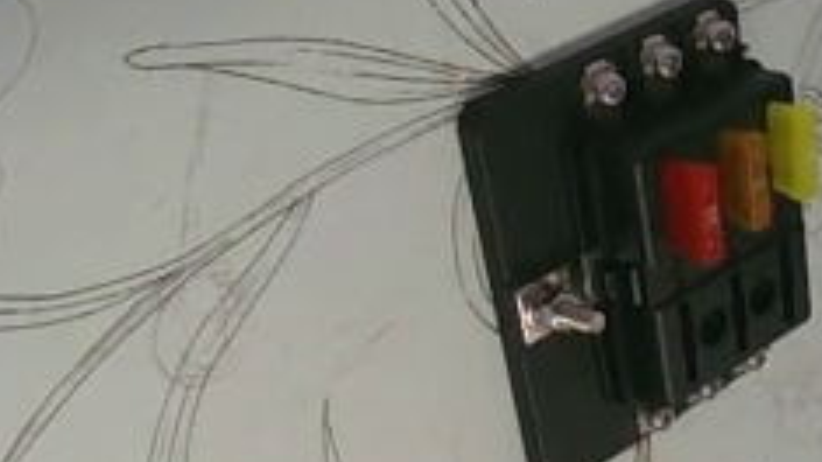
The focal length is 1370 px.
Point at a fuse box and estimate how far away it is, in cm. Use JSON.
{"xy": [645, 166], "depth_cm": 25.6}
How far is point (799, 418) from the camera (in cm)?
34.2
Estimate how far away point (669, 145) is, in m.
0.26
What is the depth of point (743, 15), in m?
0.29
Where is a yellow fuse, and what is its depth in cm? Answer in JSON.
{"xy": [795, 131], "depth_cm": 26.5}
